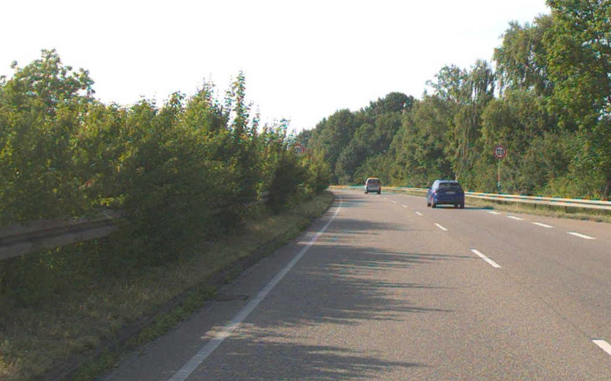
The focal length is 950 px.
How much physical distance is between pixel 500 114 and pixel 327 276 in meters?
47.7

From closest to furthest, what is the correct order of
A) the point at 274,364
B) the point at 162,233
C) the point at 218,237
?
the point at 274,364 → the point at 162,233 → the point at 218,237

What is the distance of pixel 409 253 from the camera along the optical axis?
19637 mm

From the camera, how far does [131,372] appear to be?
779 cm

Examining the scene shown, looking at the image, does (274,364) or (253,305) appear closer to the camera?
(274,364)

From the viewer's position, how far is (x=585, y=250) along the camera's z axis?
2045 cm

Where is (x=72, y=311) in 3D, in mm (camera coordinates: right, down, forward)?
(-2145, 1077, 9198)

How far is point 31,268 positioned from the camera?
9145 mm

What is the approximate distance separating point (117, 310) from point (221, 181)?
6384 mm

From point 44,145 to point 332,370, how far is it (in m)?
3.16

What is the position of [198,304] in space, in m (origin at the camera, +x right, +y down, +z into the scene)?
(-1.23, 1.26, 11.31)

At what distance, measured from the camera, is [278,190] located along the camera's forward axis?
1224 inches

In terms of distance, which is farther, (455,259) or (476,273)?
(455,259)

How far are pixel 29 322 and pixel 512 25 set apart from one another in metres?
59.0

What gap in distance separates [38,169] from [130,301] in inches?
84.5

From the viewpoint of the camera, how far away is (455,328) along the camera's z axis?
973 centimetres

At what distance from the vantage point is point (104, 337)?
27.4ft

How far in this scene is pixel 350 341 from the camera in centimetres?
911

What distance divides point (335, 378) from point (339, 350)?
1.23 metres

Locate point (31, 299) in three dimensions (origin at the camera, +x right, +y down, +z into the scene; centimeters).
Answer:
(-245, 93, 892)

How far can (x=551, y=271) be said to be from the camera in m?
15.9

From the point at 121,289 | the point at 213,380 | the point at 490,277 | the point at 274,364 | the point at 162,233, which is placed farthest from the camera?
the point at 490,277
